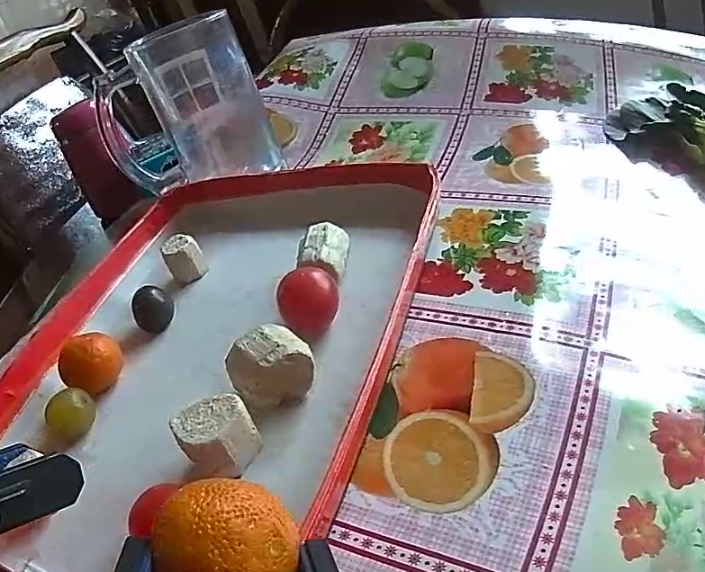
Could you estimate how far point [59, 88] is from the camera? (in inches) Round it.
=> 30 inches
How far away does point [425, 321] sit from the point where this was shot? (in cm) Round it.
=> 27 centimetres
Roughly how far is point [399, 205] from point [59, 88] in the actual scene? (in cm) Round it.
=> 69 centimetres
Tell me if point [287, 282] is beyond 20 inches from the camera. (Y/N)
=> N
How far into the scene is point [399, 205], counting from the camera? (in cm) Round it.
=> 35 centimetres
